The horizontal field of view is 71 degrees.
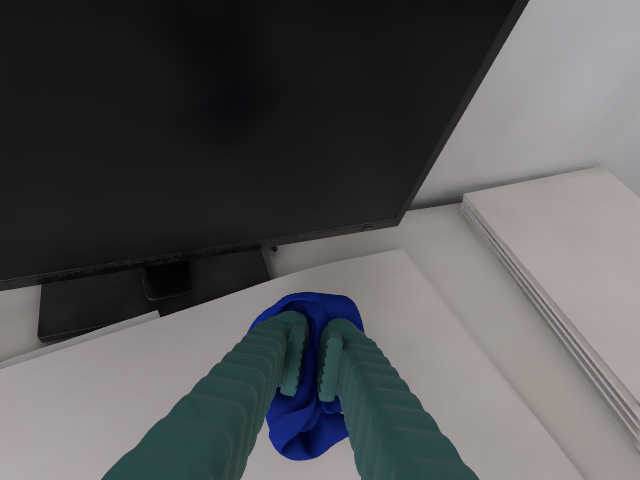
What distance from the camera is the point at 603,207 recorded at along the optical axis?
614mm

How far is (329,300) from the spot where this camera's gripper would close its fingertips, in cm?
3.8

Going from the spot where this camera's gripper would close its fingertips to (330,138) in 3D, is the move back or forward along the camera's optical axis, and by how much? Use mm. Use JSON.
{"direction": "forward", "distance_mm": 49}

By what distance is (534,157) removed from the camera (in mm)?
620

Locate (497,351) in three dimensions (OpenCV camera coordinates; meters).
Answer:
(0.186, 0.117, 0.467)

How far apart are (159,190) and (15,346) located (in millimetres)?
218

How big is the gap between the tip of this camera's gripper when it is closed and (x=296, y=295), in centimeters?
4.1

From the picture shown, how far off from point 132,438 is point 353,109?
30.3 cm

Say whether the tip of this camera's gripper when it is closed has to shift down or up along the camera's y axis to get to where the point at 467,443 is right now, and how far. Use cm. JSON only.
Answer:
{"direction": "down", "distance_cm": 10.2}

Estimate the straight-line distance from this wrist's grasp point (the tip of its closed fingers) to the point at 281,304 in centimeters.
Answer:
4.0

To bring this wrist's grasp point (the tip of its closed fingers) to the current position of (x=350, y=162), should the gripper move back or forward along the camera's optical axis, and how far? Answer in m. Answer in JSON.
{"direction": "forward", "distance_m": 0.083}

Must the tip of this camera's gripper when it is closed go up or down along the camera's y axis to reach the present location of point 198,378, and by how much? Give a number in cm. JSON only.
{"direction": "down", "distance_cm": 4.5}

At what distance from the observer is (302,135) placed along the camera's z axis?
0.33m

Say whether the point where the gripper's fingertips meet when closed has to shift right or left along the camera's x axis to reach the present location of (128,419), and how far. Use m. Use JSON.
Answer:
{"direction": "left", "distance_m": 0.147}

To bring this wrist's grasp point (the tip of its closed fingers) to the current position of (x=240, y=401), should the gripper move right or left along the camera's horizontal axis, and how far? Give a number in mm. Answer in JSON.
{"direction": "left", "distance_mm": 21}

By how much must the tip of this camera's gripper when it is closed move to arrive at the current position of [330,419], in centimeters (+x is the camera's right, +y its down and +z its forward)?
(1.2, 4.3, -0.2)

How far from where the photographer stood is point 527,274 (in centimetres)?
51.6

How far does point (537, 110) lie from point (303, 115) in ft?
1.22

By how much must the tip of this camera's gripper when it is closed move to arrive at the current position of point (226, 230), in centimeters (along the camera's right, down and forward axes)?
(-8.1, -8.3, 11.6)

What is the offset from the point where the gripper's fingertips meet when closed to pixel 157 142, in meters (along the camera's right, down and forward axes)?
(-0.103, -0.139, 0.002)
